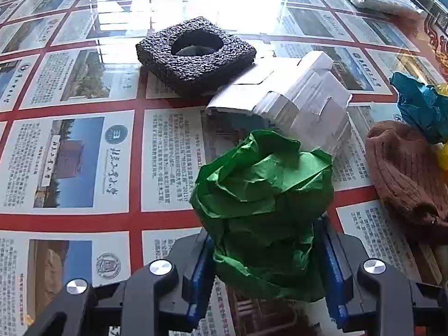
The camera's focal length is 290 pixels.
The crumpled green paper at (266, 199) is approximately 0.044 m in width.
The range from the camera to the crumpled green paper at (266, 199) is 0.091 m.
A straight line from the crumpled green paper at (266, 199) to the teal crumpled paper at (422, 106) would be 0.155 m long.
